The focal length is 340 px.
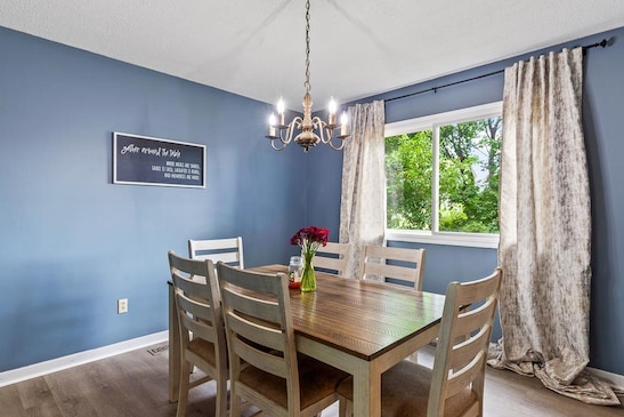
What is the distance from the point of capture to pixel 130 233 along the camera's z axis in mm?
2931

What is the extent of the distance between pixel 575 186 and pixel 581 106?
0.58 metres

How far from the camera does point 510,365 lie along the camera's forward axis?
265 cm

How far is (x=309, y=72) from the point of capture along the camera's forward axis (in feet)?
10.2

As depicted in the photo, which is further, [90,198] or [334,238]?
[334,238]

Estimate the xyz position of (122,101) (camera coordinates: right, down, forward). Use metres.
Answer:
(-1.62, -0.91, 2.88)

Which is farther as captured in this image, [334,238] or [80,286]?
[334,238]

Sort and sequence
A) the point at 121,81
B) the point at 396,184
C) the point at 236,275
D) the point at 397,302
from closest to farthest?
1. the point at 236,275
2. the point at 397,302
3. the point at 121,81
4. the point at 396,184

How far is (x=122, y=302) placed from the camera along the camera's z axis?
2863 millimetres

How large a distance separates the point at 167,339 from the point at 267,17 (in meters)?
2.83

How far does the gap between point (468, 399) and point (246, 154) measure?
3076mm

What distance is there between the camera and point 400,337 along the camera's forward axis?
130cm

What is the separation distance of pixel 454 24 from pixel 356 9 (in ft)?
2.28

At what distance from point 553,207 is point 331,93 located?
2.31 metres

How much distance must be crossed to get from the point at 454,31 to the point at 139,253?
3.05 metres

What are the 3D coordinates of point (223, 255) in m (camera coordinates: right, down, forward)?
(-0.74, 0.39, 2.79)

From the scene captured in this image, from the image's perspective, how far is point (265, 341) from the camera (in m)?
1.36

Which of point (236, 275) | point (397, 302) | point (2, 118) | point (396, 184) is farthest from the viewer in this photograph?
point (396, 184)

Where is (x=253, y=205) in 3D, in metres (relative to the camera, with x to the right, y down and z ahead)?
(-0.67, -0.04, 3.86)

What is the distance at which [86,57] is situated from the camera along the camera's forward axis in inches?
105

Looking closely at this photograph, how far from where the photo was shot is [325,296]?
1.88 metres

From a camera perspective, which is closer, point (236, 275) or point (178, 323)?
point (236, 275)

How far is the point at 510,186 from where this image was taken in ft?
9.17
